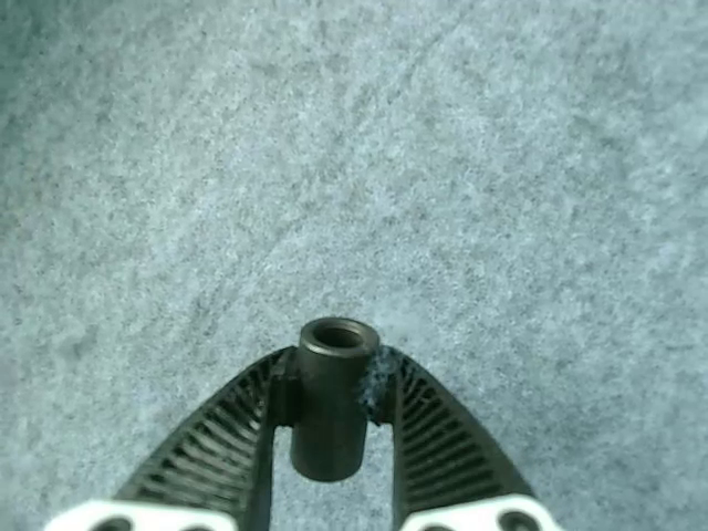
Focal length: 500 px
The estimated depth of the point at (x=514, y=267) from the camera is 151 mm.
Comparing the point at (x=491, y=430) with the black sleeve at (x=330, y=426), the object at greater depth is the point at (x=491, y=430).
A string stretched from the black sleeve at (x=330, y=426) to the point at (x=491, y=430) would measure 58 mm.
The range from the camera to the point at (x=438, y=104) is 165 mm.
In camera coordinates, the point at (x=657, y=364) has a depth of 137 mm.
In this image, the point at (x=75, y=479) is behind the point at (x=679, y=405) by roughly 49 mm.
